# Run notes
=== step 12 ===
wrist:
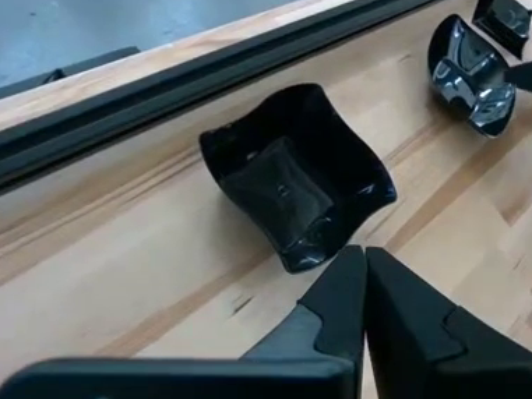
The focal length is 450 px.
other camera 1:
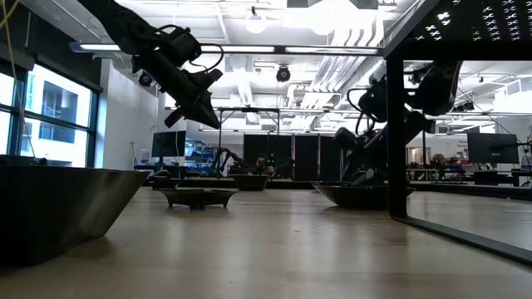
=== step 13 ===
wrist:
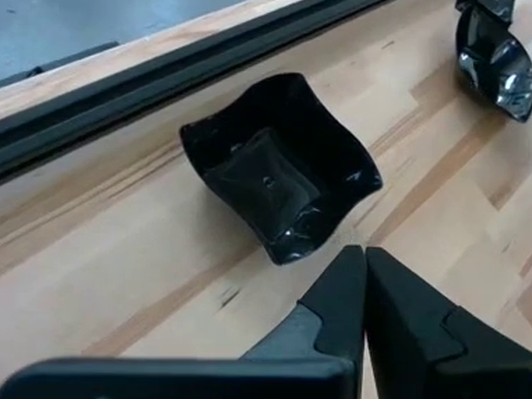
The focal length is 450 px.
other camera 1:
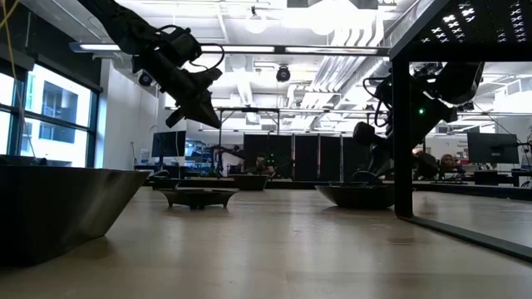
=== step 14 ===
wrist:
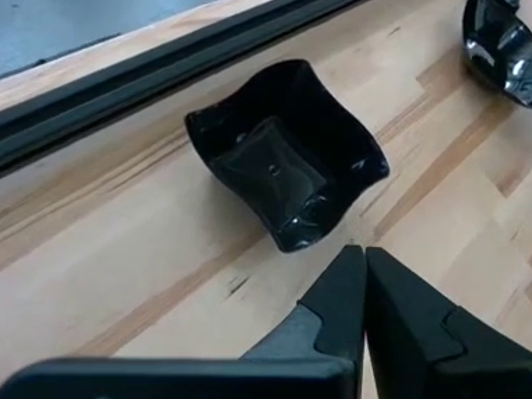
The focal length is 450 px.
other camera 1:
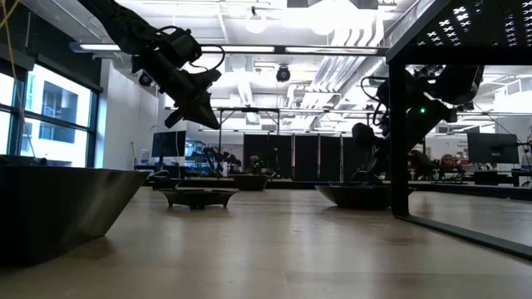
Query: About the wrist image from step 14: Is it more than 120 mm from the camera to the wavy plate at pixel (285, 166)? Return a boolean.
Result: true
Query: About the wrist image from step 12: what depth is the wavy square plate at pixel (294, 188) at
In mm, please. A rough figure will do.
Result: about 272 mm
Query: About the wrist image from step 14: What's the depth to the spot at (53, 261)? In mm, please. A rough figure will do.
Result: about 219 mm
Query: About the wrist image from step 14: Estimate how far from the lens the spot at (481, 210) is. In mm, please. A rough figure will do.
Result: about 305 mm
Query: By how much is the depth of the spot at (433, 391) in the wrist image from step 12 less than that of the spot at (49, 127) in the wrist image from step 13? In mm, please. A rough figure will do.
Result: 170 mm
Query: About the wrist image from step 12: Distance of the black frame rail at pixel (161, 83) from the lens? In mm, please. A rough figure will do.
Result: about 254 mm
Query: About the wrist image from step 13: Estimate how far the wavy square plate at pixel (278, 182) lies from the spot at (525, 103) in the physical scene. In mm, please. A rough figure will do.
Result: about 222 mm
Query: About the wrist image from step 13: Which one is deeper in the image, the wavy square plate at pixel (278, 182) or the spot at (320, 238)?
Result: the wavy square plate at pixel (278, 182)
